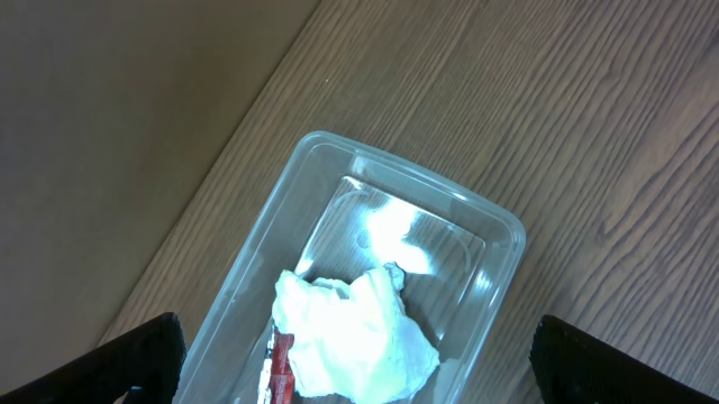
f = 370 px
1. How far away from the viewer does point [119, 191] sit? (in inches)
approx. 13.2 in
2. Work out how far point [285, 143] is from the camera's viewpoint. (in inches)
approx. 16.0 in
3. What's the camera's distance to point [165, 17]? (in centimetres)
approx. 29.2 cm
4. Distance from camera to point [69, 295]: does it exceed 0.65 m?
nope
